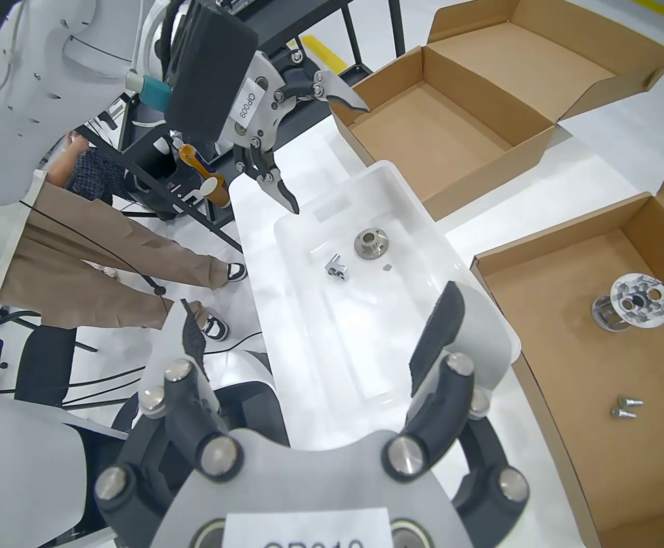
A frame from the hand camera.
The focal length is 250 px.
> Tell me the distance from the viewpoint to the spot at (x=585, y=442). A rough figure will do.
Approx. 24 cm
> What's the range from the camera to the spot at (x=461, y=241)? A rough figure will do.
Approx. 36 cm
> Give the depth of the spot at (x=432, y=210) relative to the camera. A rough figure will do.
Approx. 37 cm
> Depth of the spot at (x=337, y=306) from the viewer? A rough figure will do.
Approx. 40 cm
